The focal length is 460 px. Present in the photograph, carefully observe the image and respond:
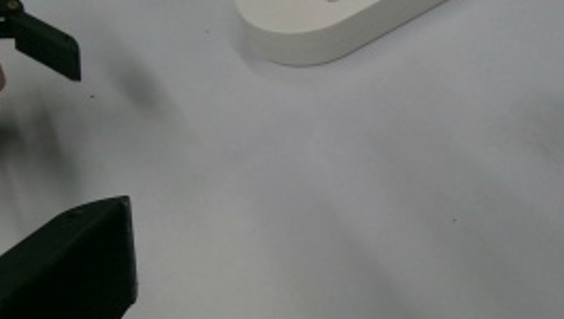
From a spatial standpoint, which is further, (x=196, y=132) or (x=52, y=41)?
(x=196, y=132)

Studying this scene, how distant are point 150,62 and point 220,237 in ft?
0.538

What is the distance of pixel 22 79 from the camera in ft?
1.228

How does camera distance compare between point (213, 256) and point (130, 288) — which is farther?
point (213, 256)

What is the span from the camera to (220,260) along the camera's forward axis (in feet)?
0.806

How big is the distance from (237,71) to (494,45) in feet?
0.558

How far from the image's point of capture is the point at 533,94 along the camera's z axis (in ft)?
0.852

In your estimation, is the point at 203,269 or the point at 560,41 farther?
the point at 560,41

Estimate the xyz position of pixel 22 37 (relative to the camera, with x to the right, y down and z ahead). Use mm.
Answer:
(-145, -68, 268)

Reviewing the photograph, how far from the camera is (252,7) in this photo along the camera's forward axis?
0.314 m

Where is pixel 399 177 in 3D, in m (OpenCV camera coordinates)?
(0.064, 0.010, 0.250)

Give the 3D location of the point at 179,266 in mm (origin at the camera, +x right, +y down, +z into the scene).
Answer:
(-54, 58, 249)

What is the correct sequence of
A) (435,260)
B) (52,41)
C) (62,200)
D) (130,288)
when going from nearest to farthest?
(130,288) < (435,260) < (52,41) < (62,200)

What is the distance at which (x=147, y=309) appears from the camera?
23.9 cm

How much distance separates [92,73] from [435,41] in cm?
25.1

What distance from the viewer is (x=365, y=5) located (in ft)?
0.953

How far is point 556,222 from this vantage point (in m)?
0.215

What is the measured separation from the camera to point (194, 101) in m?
0.319

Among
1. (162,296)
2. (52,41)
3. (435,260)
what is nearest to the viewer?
(435,260)

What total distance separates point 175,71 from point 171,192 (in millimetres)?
104

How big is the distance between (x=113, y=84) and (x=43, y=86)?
60 millimetres

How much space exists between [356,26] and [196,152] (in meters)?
0.128

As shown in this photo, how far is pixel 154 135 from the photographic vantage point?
30.9 cm
